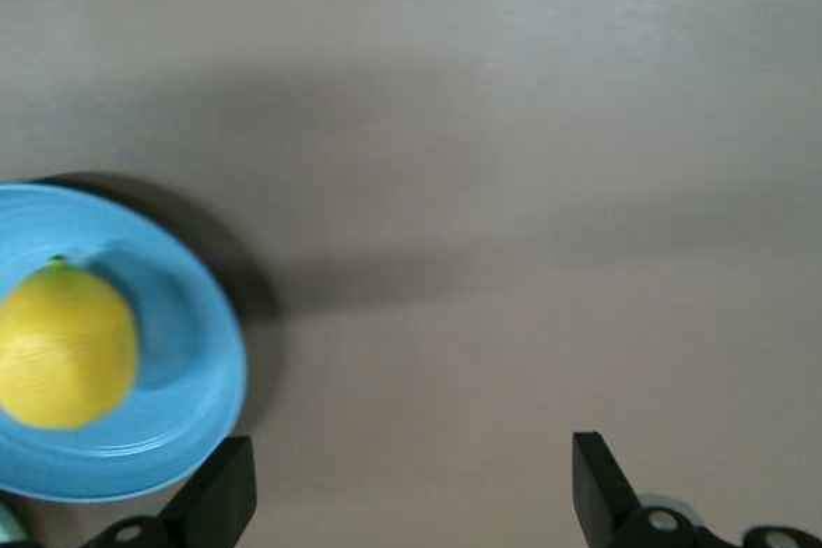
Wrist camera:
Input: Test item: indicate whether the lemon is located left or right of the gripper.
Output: left
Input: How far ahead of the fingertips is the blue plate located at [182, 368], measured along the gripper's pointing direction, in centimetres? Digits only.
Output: 15.6
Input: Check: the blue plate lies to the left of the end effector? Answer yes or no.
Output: Yes
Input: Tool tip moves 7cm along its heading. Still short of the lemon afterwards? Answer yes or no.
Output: Yes
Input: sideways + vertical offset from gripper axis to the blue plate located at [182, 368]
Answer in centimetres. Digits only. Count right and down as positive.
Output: (-14.8, 3.3)
